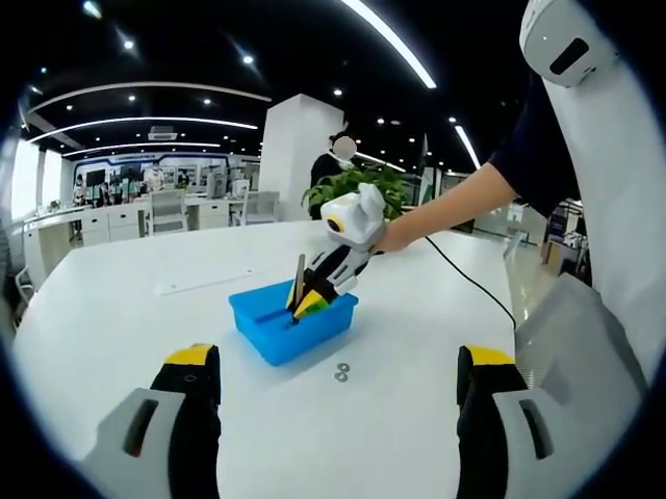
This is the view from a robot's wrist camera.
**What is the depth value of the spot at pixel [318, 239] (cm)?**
94.4 cm.

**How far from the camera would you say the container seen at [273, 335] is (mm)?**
229 mm.

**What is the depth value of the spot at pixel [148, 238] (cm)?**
67.4 cm.

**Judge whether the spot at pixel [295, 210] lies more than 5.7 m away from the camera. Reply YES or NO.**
NO.

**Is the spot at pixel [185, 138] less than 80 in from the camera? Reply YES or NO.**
NO.

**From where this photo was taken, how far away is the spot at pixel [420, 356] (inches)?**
11.0 in.

